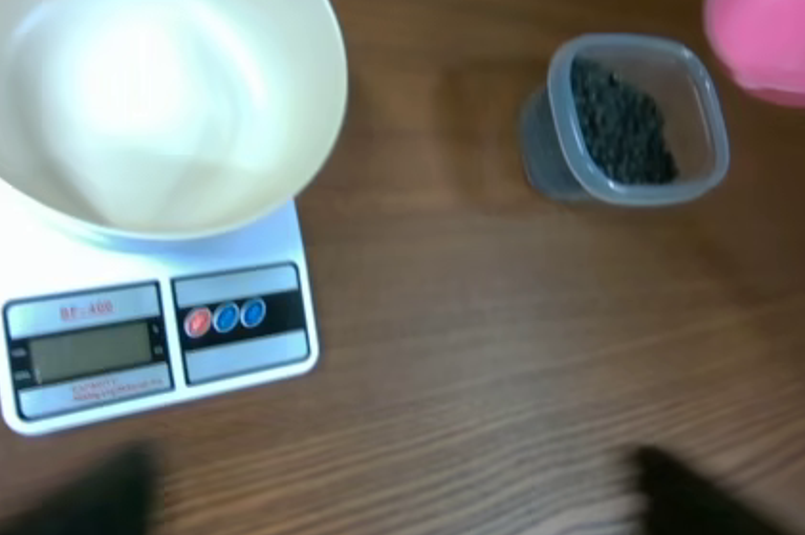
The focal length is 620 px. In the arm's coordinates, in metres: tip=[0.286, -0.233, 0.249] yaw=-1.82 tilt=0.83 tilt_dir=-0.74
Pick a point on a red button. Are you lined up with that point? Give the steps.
Red button: at (199, 320)
Where the gripper would land if it went straight down: (179, 431)
Error right in the picture ~ 0.002 m
Error up in the picture ~ 0.055 m
Picture right, in the arm's axes = (cos(yaw), sin(yaw)) = (cos(-1.82), sin(-1.82)) = (-0.247, -0.969)
Picture up, in the arm's axes = (-sin(yaw), cos(yaw)) = (0.969, -0.247)
Move = error right * picture right + error up * picture up = 0.002 * (-0.247, -0.969) + 0.055 * (0.969, -0.247) = (0.053, -0.016) m
Target = tip + move = (0.286, -0.233) + (0.053, -0.016) = (0.339, -0.249) m
Distance to move = sqrt(0.053**2 + (-0.016)**2) = 0.055 m
Lined up (within 0.02 m)? 0.055 >= 0.02, so no
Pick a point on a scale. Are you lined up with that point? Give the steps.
Scale: at (130, 331)
Where the gripper would land if it went straight down: (179, 431)
Error right in the picture ~ -0.030 m
Error up in the picture ~ 0.047 m
Picture right, in the arm's axes = (cos(yaw), sin(yaw)) = (cos(-1.82), sin(-1.82)) = (-0.247, -0.969)
Picture up, in the arm's axes = (-sin(yaw), cos(yaw)) = (0.969, -0.247)
Move = error right * picture right + error up * picture up = -0.030 * (-0.247, -0.969) + 0.047 * (0.969, -0.247) = (0.053, 0.017) m
Target = tip + move = (0.286, -0.233) + (0.053, 0.017) = (0.339, -0.216) m
Distance to move = sqrt(0.053**2 + 0.017**2) = 0.056 m
Lined up (within 0.02 m)? 0.056 >= 0.02, so no
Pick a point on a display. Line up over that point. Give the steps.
Display: at (85, 352)
Where the gripper would land if it went straight down: (179, 431)
Error right in the picture ~ -0.048 m
Error up in the picture ~ 0.036 m
Picture right, in the arm's axes = (cos(yaw), sin(yaw)) = (cos(-1.82), sin(-1.82)) = (-0.247, -0.969)
Picture up, in the arm's axes = (-sin(yaw), cos(yaw)) = (0.969, -0.247)
Move = error right * picture right + error up * picture up = -0.048 * (-0.247, -0.969) + 0.036 * (0.969, -0.247) = (0.047, 0.038) m
Target = tip + move = (0.286, -0.233) + (0.047, 0.038) = (0.333, -0.195) m
Distance to move = sqrt(0.047**2 + 0.038**2) = 0.060 m
Lined up before the move (within 0.02 m)? 0.060 >= 0.02, so no
